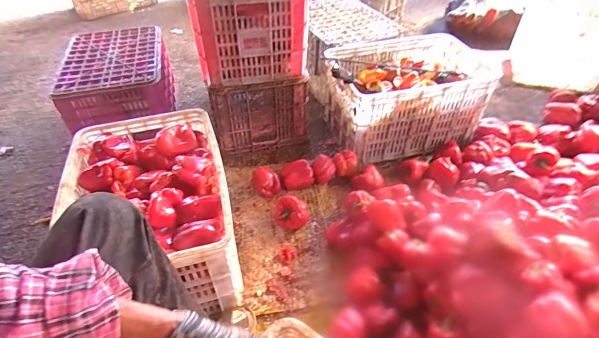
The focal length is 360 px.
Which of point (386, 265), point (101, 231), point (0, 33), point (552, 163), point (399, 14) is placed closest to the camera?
point (101, 231)

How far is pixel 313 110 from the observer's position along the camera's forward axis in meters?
1.52

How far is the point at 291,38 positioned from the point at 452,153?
621mm

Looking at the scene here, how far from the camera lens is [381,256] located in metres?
0.89

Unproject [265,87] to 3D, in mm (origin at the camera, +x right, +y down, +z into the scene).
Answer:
(-112, -263, 1182)

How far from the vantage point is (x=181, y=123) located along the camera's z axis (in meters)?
1.00

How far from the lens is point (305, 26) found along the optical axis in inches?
45.68

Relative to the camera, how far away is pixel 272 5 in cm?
109.9

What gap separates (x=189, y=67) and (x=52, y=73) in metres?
0.79

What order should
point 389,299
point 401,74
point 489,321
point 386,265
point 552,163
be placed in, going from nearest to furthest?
point 489,321 < point 389,299 < point 386,265 < point 552,163 < point 401,74

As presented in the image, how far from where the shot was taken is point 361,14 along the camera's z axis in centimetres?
169.8

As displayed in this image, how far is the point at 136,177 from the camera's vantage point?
2.916 feet

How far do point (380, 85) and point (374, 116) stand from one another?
20.2 cm

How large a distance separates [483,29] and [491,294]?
1.89 meters

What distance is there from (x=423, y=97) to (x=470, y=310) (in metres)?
0.67

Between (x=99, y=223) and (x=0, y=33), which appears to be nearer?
(x=99, y=223)

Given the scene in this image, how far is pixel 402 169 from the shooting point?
116.1 centimetres

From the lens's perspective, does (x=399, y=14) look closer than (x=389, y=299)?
No

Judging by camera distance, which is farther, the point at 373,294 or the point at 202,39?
the point at 202,39

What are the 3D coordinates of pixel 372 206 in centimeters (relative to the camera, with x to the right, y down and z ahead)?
(18.6, 9.6, 92.2)

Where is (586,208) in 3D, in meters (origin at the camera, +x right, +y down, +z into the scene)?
(0.667, 0.092, 0.844)

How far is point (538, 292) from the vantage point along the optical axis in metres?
0.59

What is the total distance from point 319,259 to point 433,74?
81.6 centimetres
